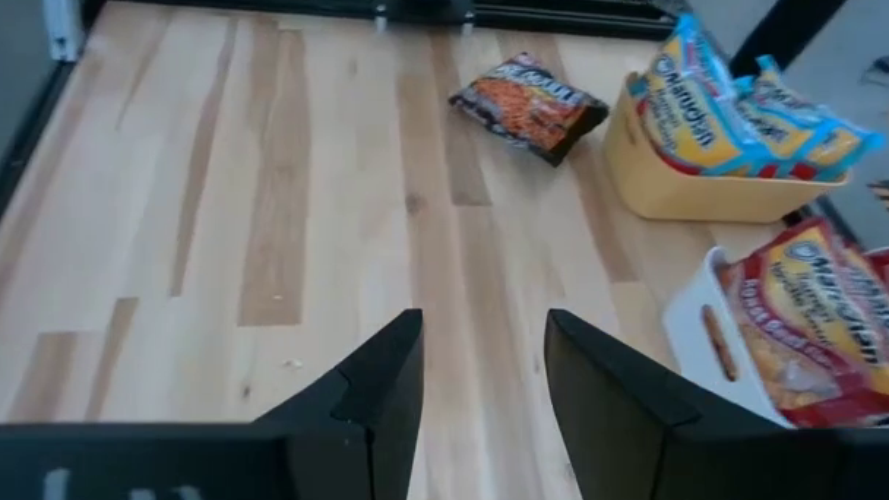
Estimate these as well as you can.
Operator: Is the red-orange Maruchan packet at (x=528, y=107) left or right of the fingertips from this viewpoint? Answer in JSON.
Robot: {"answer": "right"}
Operator: In the frame, is the yellow-and-blue noodle packet at (x=706, y=142) to the right or to the left of the red-orange Maruchan packet at (x=528, y=107)? Answer in JSON.
Robot: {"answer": "right"}
Operator: With a forward move of 200 mm, do the fingertips end up beyond where they'd be level with the red-orange Maruchan packet at (x=528, y=107)? Answer in JSON.
Robot: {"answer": false}
